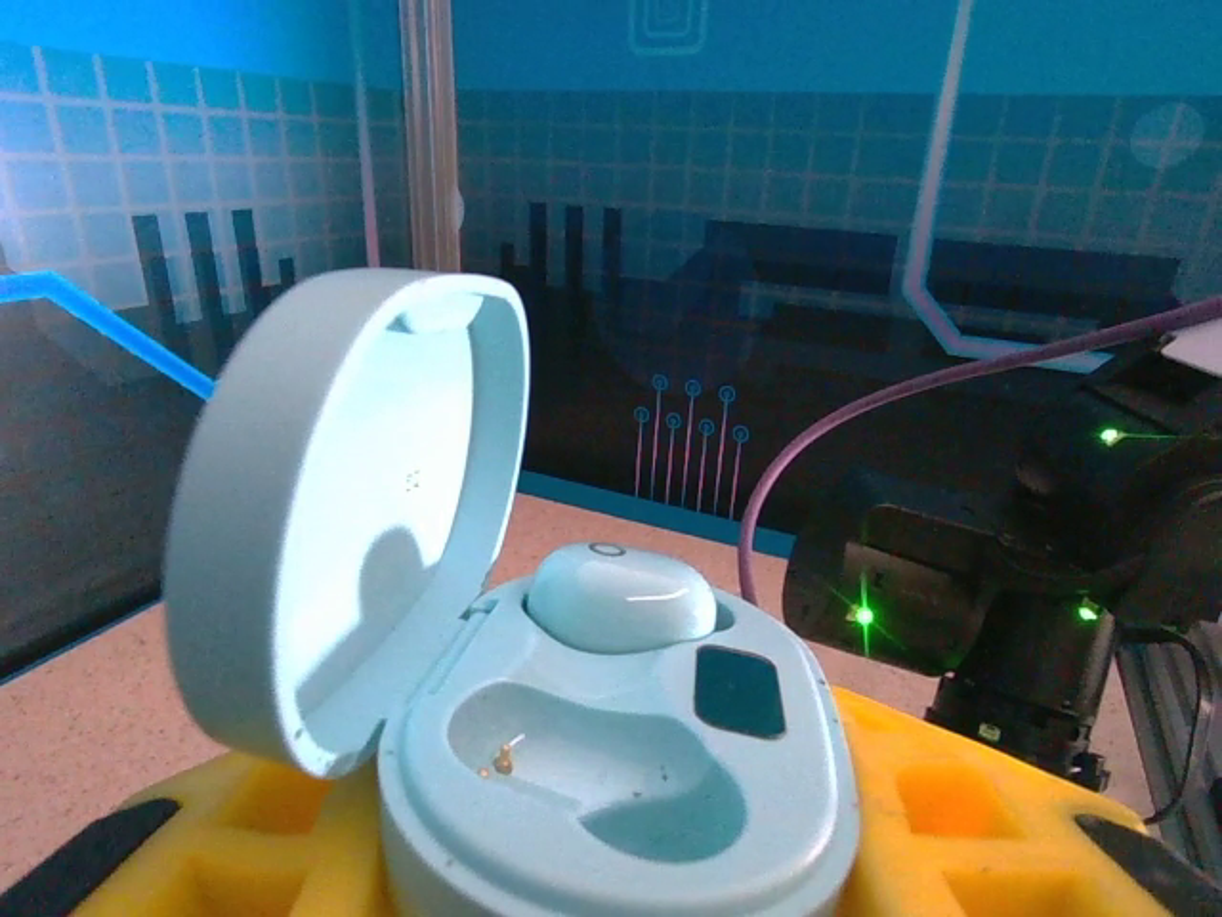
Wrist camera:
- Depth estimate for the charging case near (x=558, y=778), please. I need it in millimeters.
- roughly 70 millimeters
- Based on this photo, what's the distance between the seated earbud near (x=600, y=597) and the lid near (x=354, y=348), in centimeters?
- roughly 4.0 centimeters
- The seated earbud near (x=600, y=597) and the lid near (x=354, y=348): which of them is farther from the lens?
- the seated earbud
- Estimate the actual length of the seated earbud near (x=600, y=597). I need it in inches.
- roughly 0.9 inches
